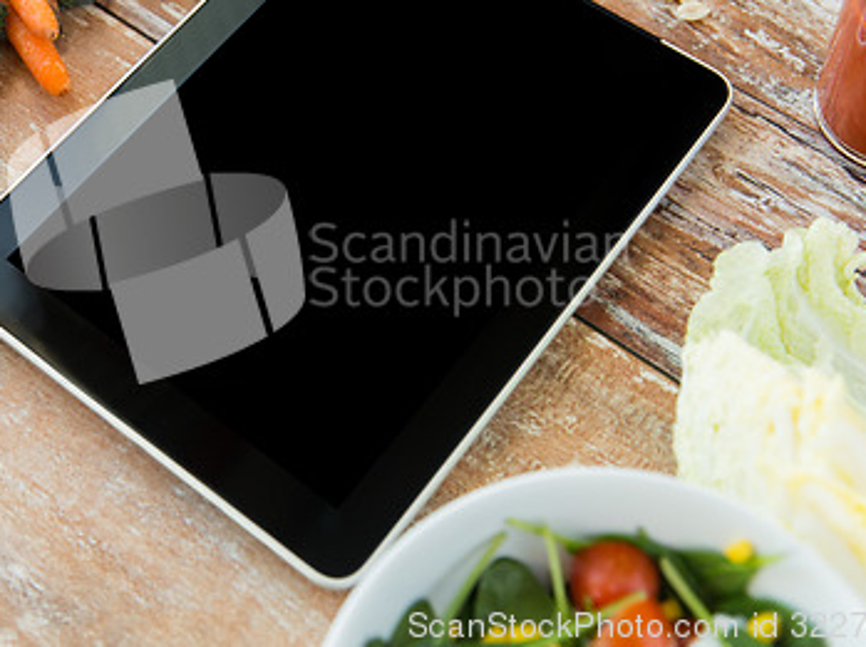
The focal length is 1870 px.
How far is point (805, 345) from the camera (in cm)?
68.1
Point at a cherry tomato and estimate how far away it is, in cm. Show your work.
Pixel: (611, 573)
Edges: (569, 581), (656, 568)
Size in the image = √((656 − 569)² + (581 − 568)²) = 88 px
Real size ≈ 2.6 cm
Distance = focal length × real size / size in the image = 1870 × 2.6 / 88 = 55.2 cm
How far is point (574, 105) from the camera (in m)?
0.75
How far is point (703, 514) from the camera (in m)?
0.56
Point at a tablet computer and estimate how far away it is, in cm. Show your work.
Pixel: (336, 216)
Edges: (75, 395), (611, 16)
Size in the image = √((611 − 75)² + (395 − 16)²) = 656 px
Real size ≈ 25.6 cm
Distance = focal length × real size / size in the image = 1870 × 25.6 / 656 = 73.0 cm
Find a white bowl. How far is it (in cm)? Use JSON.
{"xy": [594, 514], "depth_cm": 56.8}
